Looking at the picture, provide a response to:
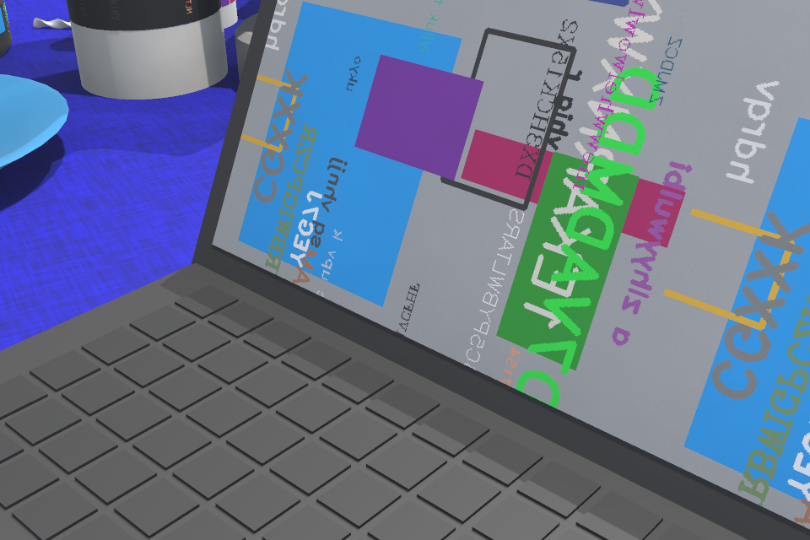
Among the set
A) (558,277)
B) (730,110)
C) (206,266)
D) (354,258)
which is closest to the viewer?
(730,110)

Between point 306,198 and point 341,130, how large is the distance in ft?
0.09

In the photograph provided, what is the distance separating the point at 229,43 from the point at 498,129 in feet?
1.37

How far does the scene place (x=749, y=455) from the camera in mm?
262

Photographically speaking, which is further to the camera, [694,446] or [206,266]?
[206,266]

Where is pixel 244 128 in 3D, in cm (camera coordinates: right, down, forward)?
(-5.9, -5.2, 38.4)

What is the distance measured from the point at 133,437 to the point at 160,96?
1.102 ft

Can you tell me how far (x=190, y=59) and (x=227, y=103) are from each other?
3.6 centimetres

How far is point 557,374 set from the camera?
0.976 feet

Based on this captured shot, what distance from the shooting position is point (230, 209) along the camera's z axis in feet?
1.27

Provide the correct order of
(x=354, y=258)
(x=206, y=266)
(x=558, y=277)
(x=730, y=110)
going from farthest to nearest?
(x=206, y=266) > (x=354, y=258) > (x=558, y=277) > (x=730, y=110)

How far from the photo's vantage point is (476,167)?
319 millimetres

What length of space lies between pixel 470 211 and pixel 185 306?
0.11m

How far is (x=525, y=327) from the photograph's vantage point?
305 mm

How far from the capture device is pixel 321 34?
1.190 feet

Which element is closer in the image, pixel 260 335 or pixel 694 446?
pixel 694 446

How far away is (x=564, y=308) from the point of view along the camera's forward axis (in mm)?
297

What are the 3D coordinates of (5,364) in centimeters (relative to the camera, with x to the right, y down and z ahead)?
(-13.0, 3.1, 33.8)

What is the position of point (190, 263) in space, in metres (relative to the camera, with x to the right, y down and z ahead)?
(-0.087, -0.003, 0.422)

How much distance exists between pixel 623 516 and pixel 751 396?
0.148 feet

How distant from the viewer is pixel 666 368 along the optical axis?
277 mm

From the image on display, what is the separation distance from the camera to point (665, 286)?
0.28 m

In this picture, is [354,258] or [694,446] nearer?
[694,446]
